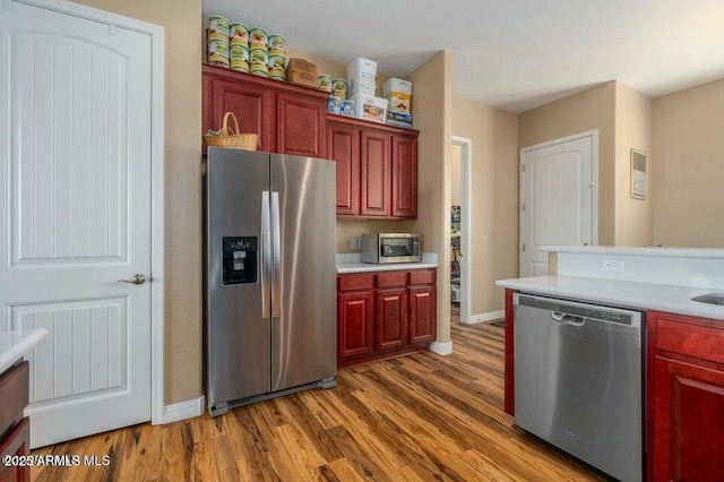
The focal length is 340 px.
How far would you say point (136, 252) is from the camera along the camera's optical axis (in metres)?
2.06

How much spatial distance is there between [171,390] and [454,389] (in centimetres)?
199

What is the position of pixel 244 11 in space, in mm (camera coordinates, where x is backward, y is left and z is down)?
(-2736, 949, -1857)

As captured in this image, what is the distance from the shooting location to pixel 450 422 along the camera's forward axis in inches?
84.3

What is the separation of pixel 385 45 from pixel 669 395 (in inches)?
130

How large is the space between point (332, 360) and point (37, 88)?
247cm

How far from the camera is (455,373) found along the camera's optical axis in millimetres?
2910

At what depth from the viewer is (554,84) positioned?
403 centimetres

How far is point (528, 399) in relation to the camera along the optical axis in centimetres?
192

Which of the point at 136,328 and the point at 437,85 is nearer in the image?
the point at 136,328

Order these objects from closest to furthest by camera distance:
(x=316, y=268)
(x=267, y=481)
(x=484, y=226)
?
(x=267, y=481) < (x=316, y=268) < (x=484, y=226)

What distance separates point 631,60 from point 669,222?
2059 millimetres

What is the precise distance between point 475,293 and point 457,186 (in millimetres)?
2422

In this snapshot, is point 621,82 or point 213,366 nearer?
point 213,366

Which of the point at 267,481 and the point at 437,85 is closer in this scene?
the point at 267,481

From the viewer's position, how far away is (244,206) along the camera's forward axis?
2260 millimetres

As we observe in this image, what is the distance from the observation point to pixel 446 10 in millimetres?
2729

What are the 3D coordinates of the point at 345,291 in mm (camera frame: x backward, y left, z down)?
(-2957, 144, 441)

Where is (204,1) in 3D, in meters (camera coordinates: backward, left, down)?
(-2.63, 1.23, -1.87)

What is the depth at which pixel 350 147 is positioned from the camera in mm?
3332

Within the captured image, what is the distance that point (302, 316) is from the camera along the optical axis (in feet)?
8.21

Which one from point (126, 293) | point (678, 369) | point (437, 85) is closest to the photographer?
point (678, 369)

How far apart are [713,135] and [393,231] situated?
3.79m
